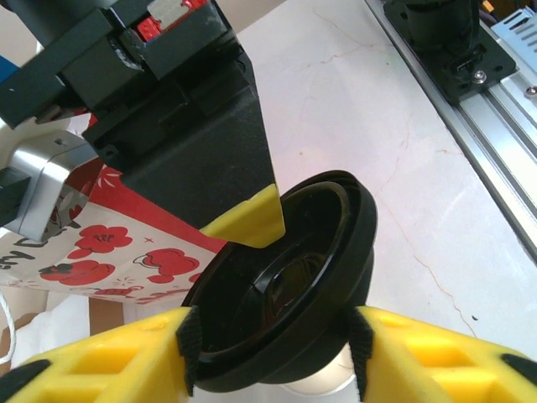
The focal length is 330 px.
Is the lid at (277, 285) less than 20 mm from the gripper's fingertips? Write 1 for yes and 0 for no. 0
How far are the pincers' tips from the red-and-white bag at (109, 252)? (in mm) About 211 mm from the red-and-white bag at (109, 252).
